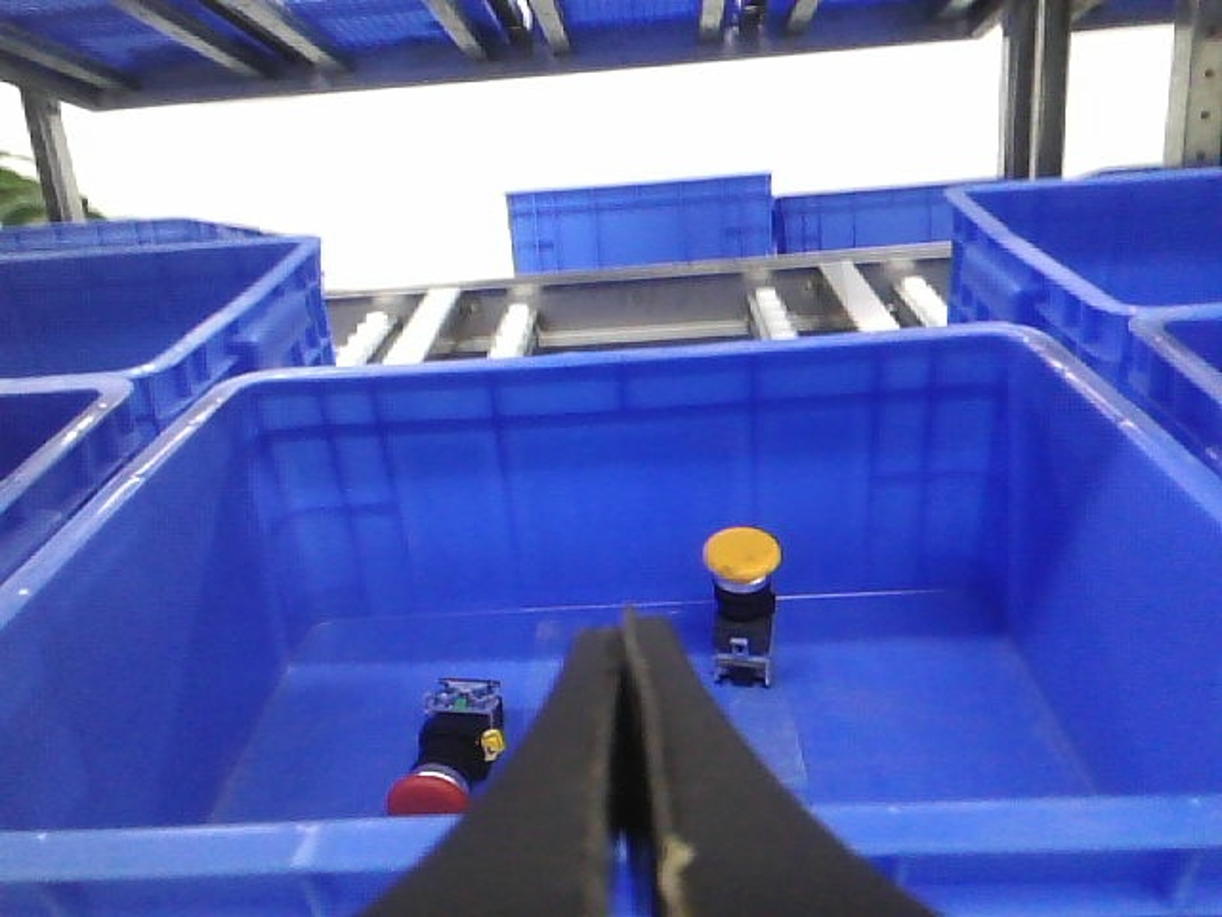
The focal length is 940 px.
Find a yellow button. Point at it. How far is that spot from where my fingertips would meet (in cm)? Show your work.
Where the fingertips would meet: at (629, 695), depth ≈ 11.7 cm
Yellow button: at (739, 554), depth ≈ 46.6 cm
Forward = object depth - fingertip depth = 46.6 - 11.7 = 34.9 cm
Right of the fingertips ≈ 6.4 cm
Down from the fingertips ≈ 2.7 cm
Straight-line distance = sqrt(forward^2 + right^2 + down^2) = sqrt(34.9^2 + 6.4^2 + 2.7^2) = 35.6 cm
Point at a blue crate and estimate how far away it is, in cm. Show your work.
Pixel: (711, 218)
Edges: (512, 234), (769, 214)
Apparent size = sqrt((769 - 512)^2 + (234 - 214)^2) = 258 px
Actual size ≈ 41.3 cm
Depth = focal length * actual size / apparent size = 940 * 41.3 / 258 = 150.5 cm
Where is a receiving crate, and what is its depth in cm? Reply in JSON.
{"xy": [176, 319], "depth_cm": 83.5}
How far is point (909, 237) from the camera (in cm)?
180.6
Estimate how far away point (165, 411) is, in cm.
53.9
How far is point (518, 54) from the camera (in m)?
1.993
